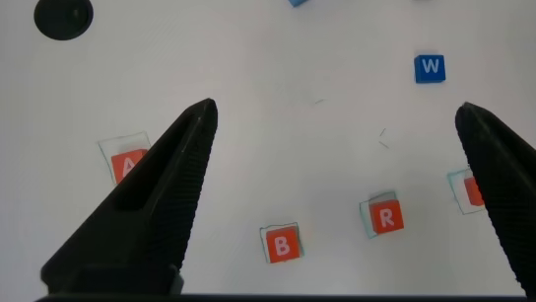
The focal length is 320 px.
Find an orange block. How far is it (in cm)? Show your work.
Pixel: (283, 241)
Edge pixels: (280, 229), (286, 260)
Apparent size = sqrt((286 - 280)^2 + (260 - 229)^2) = 32 px
Real size: about 3.1 cm
Depth = focal length * real size / apparent size = 320 * 3.1 / 32 = 31.0 cm
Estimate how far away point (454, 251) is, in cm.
34.8
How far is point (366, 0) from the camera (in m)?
0.375
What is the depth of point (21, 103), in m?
0.323
